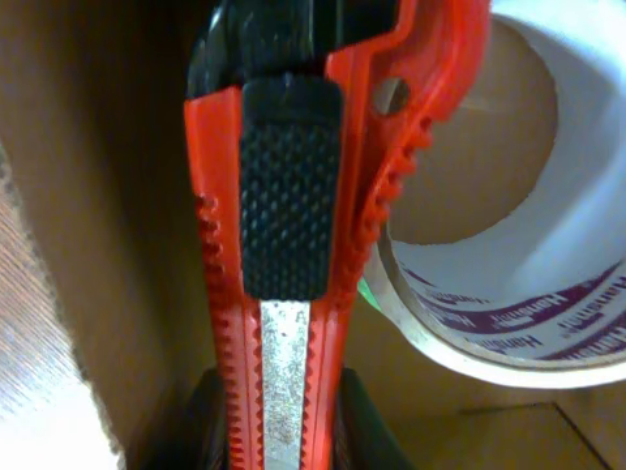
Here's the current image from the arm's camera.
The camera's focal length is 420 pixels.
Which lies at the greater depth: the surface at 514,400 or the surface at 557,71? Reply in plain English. Measured from the camera, the farther of the surface at 514,400 and the surface at 557,71 is the surface at 514,400.
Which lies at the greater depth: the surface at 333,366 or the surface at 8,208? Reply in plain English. Measured from the camera, the farther of the surface at 333,366 and the surface at 8,208 is the surface at 8,208.
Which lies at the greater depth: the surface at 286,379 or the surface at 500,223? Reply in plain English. Measured from the camera, the farther of the surface at 286,379 and the surface at 500,223 is the surface at 500,223.
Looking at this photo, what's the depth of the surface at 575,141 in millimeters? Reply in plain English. In this image, the depth of the surface at 575,141 is roughly 148 mm.
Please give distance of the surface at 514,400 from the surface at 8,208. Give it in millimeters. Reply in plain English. Taking depth into account, the surface at 514,400 and the surface at 8,208 are 221 mm apart.
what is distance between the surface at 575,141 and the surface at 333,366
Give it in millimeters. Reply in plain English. The surface at 575,141 and the surface at 333,366 sit about 124 mm from each other.
